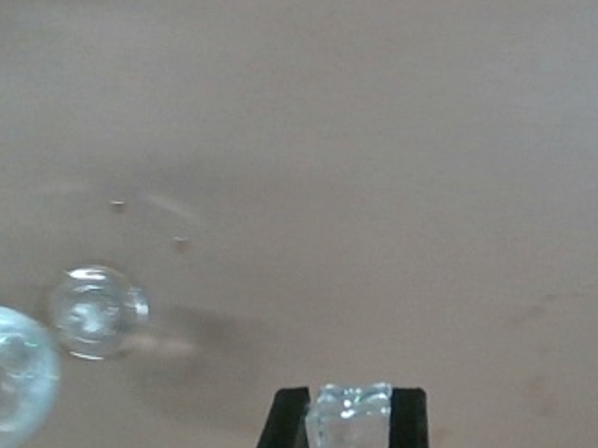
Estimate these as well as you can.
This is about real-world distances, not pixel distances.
Estimate the distance that separates point (x=419, y=289) and point (x=530, y=41). Round it.
Approximately 19 centimeters.
I want to know how far point (x=319, y=100) is from the camera. Round it.
Approximately 49 centimeters.
Need depth of point (x=419, y=289) from the camera. Round it.
Approximately 50 centimeters.
